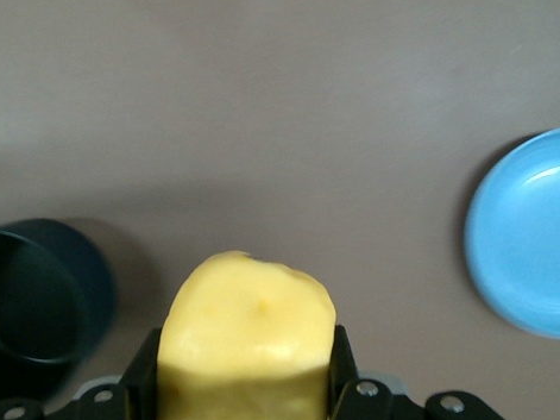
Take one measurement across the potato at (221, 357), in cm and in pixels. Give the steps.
True span ≈ 5.1 cm
Edges: (157, 356), (331, 361)
Span in the image = √((331 - 157)² + (361 - 356)²) = 174 px
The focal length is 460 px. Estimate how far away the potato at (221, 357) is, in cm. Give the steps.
Depth = focal length · true span / span in the image = 460 · 5.1 / 174 = 13.5 cm
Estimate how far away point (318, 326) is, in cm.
13.9
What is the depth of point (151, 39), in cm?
44.6
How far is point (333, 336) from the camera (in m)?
0.14
